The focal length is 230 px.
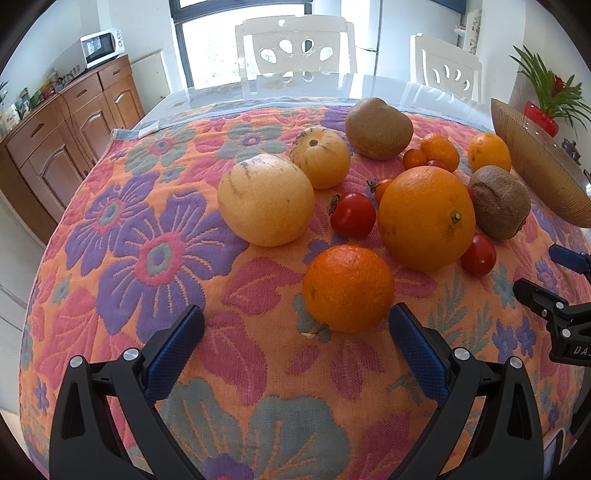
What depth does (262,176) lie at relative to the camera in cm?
10.7

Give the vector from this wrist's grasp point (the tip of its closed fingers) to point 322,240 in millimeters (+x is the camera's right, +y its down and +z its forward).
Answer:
(16, -37, 8)

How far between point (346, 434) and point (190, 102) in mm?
503

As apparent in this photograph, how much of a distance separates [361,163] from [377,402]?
0.577 feet

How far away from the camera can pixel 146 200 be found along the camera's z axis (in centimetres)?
16.3

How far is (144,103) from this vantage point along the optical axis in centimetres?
127.9

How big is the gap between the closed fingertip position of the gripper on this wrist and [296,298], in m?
0.015

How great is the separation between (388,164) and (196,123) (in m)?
0.229

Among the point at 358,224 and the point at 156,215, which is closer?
the point at 358,224

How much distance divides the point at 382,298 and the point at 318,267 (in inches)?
1.16

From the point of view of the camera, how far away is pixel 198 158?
19.3 centimetres

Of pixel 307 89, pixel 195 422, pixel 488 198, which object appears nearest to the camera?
pixel 195 422

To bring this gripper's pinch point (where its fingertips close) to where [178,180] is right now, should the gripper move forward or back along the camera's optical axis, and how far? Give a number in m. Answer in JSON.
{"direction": "forward", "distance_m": 0.045}

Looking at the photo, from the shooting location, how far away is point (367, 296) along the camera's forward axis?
0.085 metres

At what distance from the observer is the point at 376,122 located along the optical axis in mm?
158

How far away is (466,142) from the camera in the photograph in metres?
0.218

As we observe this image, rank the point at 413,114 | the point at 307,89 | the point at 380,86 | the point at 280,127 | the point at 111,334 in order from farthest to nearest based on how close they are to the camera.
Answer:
the point at 380,86, the point at 307,89, the point at 413,114, the point at 280,127, the point at 111,334

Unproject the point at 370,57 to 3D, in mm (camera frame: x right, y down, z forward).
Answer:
(360, -902, 789)

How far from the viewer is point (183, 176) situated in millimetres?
178

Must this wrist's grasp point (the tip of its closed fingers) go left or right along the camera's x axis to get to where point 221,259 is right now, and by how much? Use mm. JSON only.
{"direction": "left", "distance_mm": 44}

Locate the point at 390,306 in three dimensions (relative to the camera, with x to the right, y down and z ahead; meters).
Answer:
(0.042, 0.027, 0.092)

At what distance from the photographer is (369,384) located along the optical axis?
8.9 centimetres

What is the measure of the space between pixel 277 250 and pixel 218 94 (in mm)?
390

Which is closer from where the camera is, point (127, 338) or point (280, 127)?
point (127, 338)

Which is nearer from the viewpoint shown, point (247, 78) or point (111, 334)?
point (111, 334)

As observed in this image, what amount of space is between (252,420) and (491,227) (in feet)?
0.644

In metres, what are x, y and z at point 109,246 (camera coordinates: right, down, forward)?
(-0.148, 0.002, 0.137)
